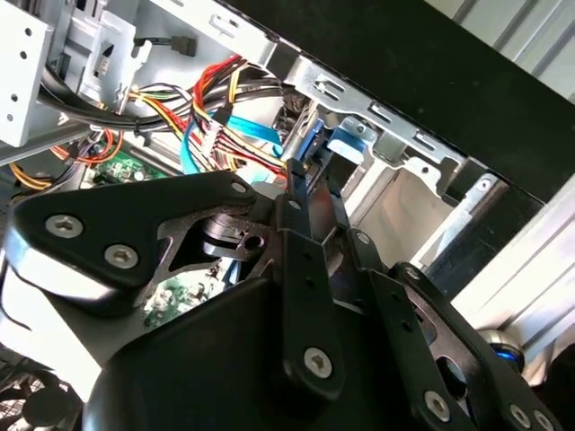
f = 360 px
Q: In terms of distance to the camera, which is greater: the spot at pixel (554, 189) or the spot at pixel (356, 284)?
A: The spot at pixel (554, 189) is further away.
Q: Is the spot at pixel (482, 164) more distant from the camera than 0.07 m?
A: Yes.
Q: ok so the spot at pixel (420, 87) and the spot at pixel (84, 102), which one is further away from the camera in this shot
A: I'd go with the spot at pixel (84, 102).
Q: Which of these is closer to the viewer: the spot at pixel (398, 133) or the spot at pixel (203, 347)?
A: The spot at pixel (203, 347) is nearer.
